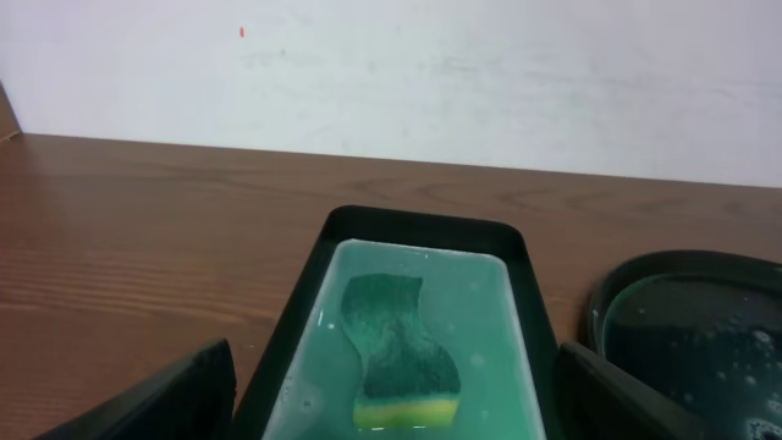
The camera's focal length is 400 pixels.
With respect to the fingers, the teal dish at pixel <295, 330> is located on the left.
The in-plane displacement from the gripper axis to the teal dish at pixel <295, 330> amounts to 7.4 cm to the left and 13.4 cm down.
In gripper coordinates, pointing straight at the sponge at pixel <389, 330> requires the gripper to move down.
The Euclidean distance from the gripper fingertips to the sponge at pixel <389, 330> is 18.4 cm.
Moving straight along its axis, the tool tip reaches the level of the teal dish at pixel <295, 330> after 16.1 cm.
